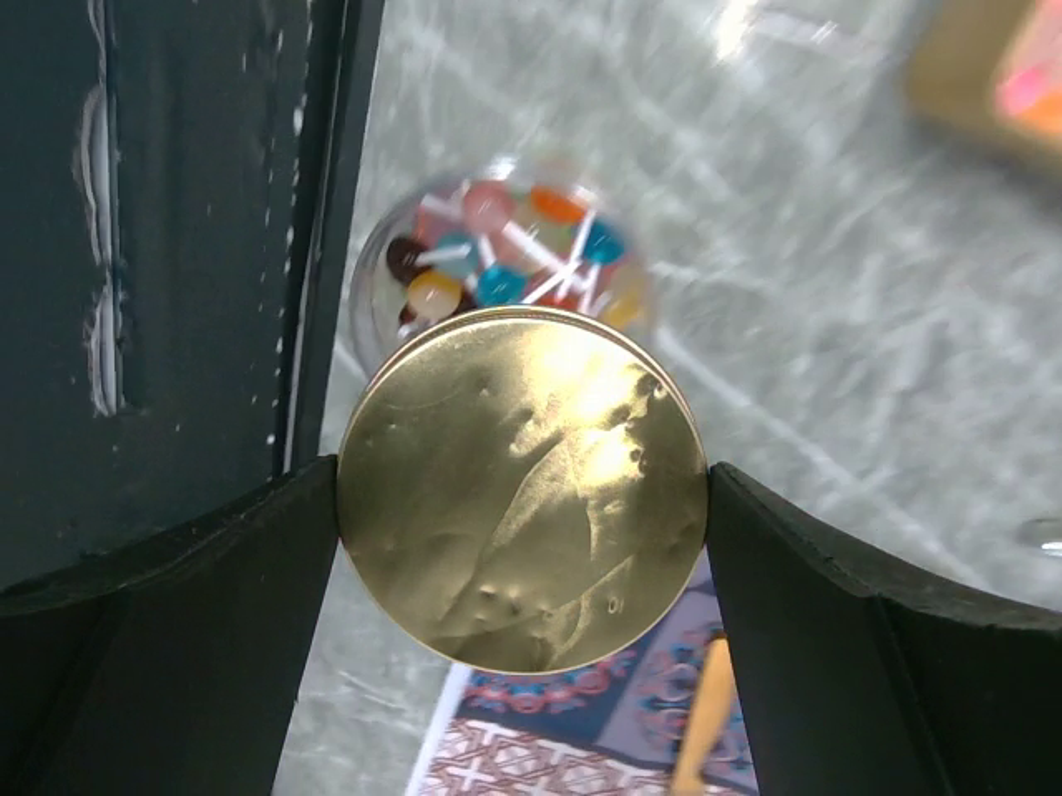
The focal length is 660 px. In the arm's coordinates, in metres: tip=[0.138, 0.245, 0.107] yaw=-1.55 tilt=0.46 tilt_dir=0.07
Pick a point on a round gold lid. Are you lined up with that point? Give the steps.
Round gold lid: at (525, 471)
Where the gripper would land: (520, 475)
Error right in the image ≈ 0.002 m
Error up in the image ≈ 0.010 m
Image right, in the arm's axes = (cos(yaw), sin(yaw)) = (cos(-1.55), sin(-1.55)) = (0.021, -1.000)
Image up, in the arm's axes = (-sin(yaw), cos(yaw)) = (1.000, 0.021)
Move = error right × image right + error up × image up = 0.002 × (0.021, -1.000) + 0.010 × (1.000, 0.021) = (0.010, -0.002) m
Target = tip + move = (0.138, 0.245) + (0.010, -0.002) = (0.148, 0.243) m
Distance to move = √(0.010² + (-0.002)²) = 0.010 m
Lined up (within 0.02 m)? 0.010 < 0.02, so yes
